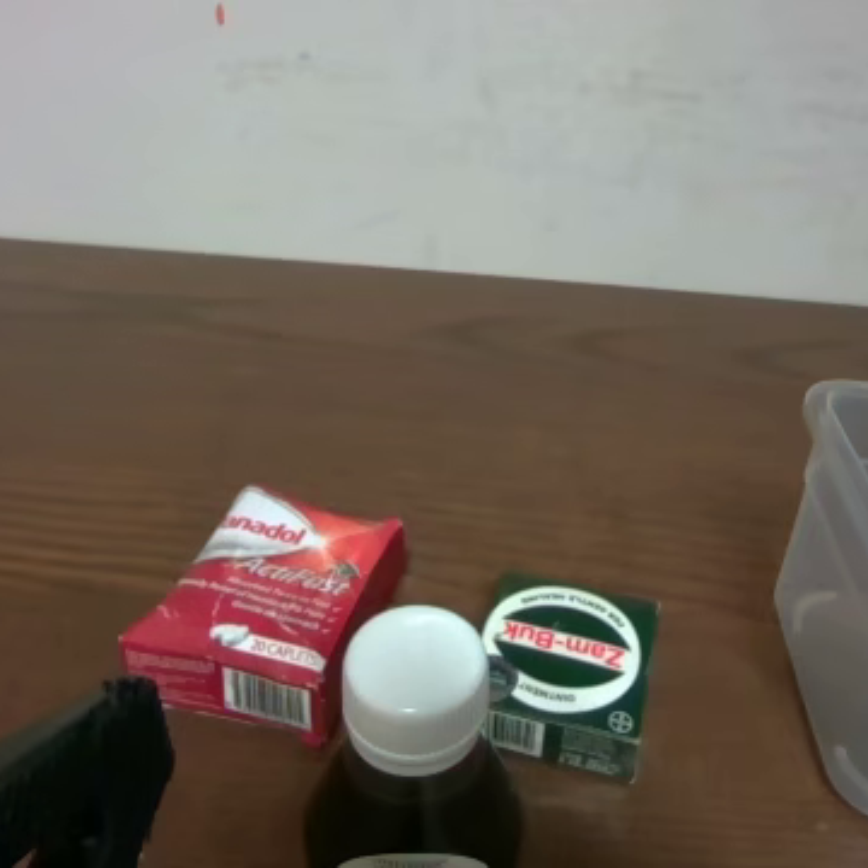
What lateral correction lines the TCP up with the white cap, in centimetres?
Left: 2.1 cm

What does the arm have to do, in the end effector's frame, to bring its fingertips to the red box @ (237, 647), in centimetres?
Left: 9.1 cm, down: 10.1 cm, forward: 12.6 cm

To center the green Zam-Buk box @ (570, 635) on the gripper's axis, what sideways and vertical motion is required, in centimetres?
Right: 1.9 cm, down: 11.5 cm

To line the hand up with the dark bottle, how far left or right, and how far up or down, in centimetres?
Left: 2.1 cm, down: 7.0 cm

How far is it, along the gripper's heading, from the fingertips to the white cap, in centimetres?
Around 5.2 cm

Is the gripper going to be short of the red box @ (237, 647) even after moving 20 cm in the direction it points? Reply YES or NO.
NO

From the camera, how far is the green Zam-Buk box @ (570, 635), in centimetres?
Around 27.9 cm

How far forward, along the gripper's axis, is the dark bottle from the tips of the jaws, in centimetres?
Around 4.3 cm

